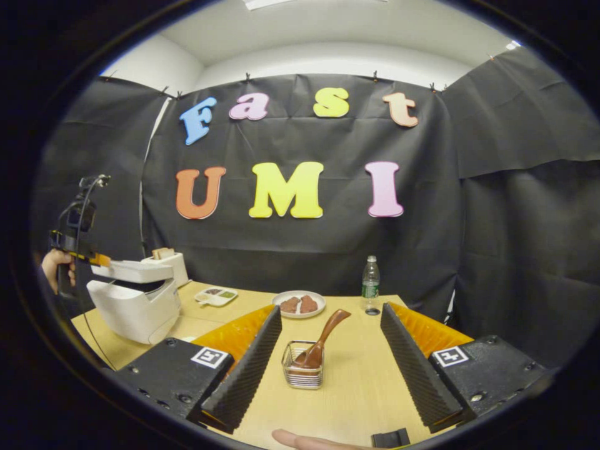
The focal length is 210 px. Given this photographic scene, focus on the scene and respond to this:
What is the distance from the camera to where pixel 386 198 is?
0.837 m

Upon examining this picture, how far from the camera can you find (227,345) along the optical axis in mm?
84

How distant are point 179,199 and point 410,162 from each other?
121.1cm

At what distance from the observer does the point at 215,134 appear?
0.938 m

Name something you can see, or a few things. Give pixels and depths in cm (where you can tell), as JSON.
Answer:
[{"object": "light wooden table", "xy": [359, 381]}, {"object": "small wire-mesh chopstick holder", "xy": [303, 374]}, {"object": "brown wooden spoon", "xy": [317, 349], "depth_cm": 30.3}]

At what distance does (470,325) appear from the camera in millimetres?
562

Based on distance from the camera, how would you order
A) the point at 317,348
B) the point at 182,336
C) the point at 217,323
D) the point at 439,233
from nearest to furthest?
the point at 317,348, the point at 182,336, the point at 217,323, the point at 439,233

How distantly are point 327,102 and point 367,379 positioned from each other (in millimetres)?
1267

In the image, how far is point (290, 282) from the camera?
0.921 metres

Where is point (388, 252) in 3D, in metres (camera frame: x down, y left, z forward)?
(0.147, -0.408, 0.855)

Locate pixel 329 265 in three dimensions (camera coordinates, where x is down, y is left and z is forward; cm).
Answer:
(21.4, -13.1, 89.8)

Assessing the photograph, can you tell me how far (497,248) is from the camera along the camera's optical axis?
0.507 m

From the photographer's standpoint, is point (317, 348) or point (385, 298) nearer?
point (317, 348)

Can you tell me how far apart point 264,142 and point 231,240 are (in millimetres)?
576

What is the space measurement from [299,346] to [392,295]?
0.572 meters

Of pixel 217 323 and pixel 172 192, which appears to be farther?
pixel 172 192

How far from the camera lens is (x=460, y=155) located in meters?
0.702

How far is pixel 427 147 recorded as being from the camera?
78.2cm
